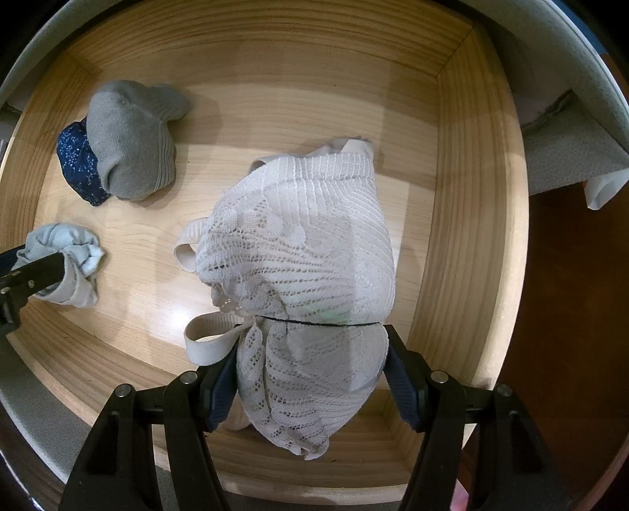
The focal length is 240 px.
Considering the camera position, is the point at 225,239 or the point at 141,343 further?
the point at 141,343

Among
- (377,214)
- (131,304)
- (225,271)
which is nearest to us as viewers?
(225,271)

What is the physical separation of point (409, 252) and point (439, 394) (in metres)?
0.096

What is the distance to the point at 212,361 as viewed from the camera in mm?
81

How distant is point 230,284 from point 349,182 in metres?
0.062

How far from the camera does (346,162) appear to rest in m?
0.099

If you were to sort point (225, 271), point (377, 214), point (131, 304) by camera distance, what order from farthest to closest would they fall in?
point (131, 304)
point (377, 214)
point (225, 271)

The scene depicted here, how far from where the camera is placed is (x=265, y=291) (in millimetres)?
79

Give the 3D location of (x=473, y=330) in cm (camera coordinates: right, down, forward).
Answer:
(6.7, 2.7, 8.5)

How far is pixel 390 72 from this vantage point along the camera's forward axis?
0.140 metres

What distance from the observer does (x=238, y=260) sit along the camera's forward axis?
76mm

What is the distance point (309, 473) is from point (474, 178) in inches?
6.58

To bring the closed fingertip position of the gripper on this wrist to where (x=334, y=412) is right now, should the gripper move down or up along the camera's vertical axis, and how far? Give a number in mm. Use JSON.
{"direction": "down", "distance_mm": 22}

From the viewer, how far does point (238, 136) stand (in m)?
0.137

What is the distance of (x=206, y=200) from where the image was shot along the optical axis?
0.137 m

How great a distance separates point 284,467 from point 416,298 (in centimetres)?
12.5

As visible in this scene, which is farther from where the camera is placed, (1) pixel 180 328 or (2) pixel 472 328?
(1) pixel 180 328

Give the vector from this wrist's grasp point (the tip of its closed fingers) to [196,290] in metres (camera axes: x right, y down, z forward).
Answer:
(-0.076, -0.022, 0.008)

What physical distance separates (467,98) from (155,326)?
0.828 feet

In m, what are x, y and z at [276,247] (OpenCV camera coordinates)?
(-0.013, -0.006, 0.079)

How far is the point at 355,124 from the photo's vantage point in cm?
14.0

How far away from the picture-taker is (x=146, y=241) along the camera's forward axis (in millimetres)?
134

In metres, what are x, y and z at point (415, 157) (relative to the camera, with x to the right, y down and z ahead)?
(0.068, -0.075, 0.143)

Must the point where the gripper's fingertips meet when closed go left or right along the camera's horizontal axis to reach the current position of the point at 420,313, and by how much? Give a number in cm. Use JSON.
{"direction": "right", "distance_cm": 6.3}

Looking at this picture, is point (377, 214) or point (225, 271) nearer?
point (225, 271)

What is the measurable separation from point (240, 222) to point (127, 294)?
128mm

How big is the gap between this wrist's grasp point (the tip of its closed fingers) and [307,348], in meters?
0.049
